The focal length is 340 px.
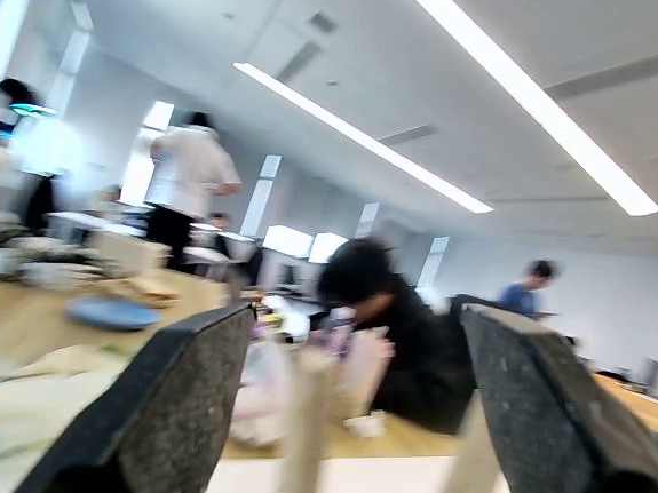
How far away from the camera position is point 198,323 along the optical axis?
0.241ft

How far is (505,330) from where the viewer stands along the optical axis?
0.07m

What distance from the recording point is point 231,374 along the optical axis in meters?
0.08

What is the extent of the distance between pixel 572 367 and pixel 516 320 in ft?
0.06

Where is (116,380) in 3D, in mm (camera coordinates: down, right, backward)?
(23, -36, -59)

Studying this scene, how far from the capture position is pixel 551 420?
53 millimetres

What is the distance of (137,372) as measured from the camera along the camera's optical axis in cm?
6.0

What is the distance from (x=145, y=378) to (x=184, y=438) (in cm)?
1.4

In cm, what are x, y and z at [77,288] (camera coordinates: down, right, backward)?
(10.2, -58.8, -84.5)

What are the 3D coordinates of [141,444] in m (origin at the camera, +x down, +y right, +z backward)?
(0.031, -0.029, -0.053)

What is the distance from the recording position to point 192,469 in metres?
0.07

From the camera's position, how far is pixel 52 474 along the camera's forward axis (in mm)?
45

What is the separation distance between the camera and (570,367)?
0.06 m

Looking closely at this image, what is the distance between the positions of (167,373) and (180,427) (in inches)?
0.43

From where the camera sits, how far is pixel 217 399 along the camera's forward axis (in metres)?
0.07
